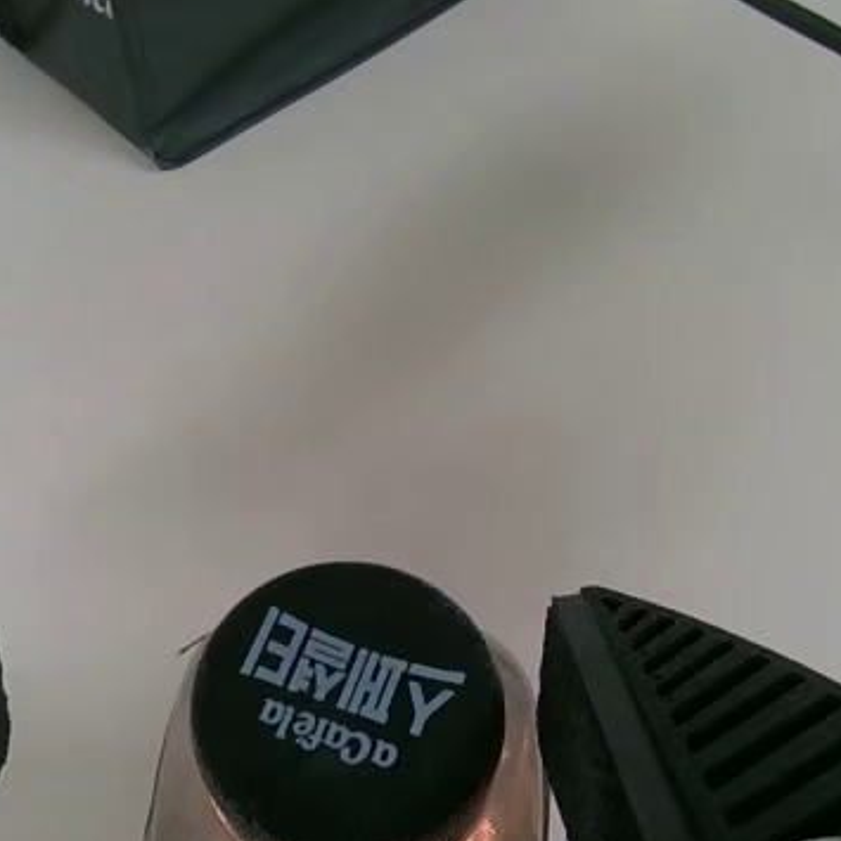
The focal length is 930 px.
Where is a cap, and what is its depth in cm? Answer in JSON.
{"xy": [347, 692], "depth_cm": 11.4}
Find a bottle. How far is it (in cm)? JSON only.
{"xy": [347, 827], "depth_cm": 10.8}
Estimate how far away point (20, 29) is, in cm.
42.4
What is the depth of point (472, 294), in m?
0.362
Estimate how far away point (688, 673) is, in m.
0.102
